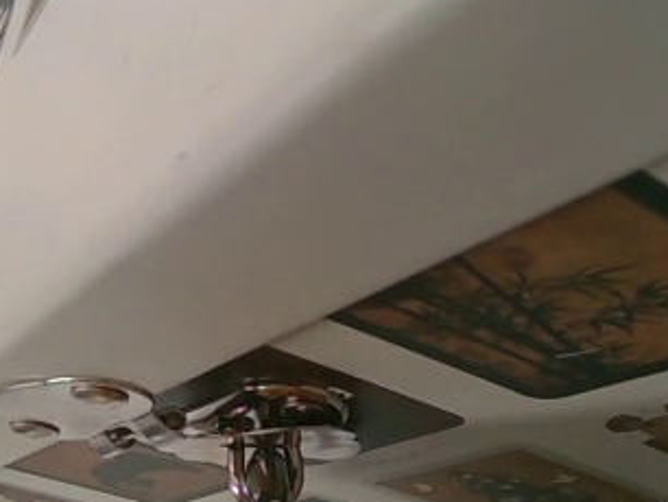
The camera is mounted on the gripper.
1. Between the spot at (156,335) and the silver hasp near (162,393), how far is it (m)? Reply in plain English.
The Euclidean distance from the silver hasp near (162,393) to the spot at (156,335) measures 0.014 m.
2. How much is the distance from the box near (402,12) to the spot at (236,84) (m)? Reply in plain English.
The direct distance between the box near (402,12) and the spot at (236,84) works out to 0.014 m.
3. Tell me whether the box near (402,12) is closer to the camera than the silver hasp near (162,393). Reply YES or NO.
YES.
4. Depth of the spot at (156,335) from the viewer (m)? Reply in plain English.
The spot at (156,335) lies at roughly 0.072 m from the camera.
